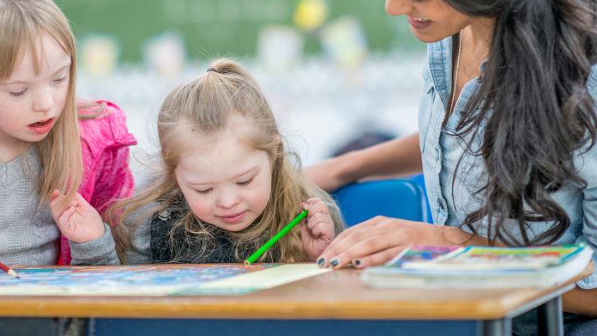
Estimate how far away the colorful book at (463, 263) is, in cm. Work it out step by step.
Edge pixels: (363, 270), (586, 264)
Physical span ≈ 21.5 cm
Span in pixels = √((586 − 363)² + (270 − 264)²) = 223 px
Focal length ≈ 1670 px
Depth = focal length × physical span ÷ span in pixels = 1670 × 21.5 ÷ 223 = 161.0 cm
